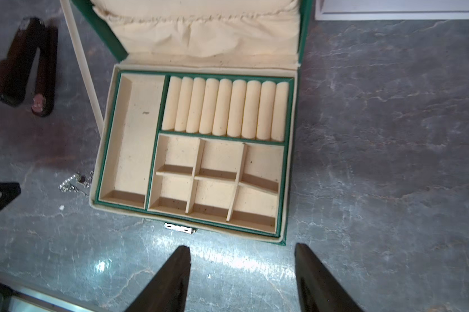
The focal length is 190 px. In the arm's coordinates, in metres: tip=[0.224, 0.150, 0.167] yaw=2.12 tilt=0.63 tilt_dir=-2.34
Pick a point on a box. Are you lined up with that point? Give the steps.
Box: at (181, 173)
Going straight down, the gripper lands at: (259, 213)
Offset right in the image ≈ -0.089 m
Offset up in the image ≈ 0.040 m
Image right, in the arm's axes = (cos(yaw), sin(yaw)) = (cos(2.12), sin(2.12)) = (-0.522, 0.853)
Image up, in the arm's axes = (-sin(yaw), cos(yaw)) = (-0.853, -0.522)
Move = offset right × image right + offset up × image up = -0.089 × (-0.522, 0.853) + 0.040 × (-0.853, -0.522) = (0.012, -0.097) m
Target = tip + move = (0.224, 0.150) + (0.012, -0.097) = (0.236, 0.053) m
Distance to move = √(0.012² + (-0.097)²) = 0.098 m
Lined up (within 0.02 m)? 0.098 ≥ 0.02, so no
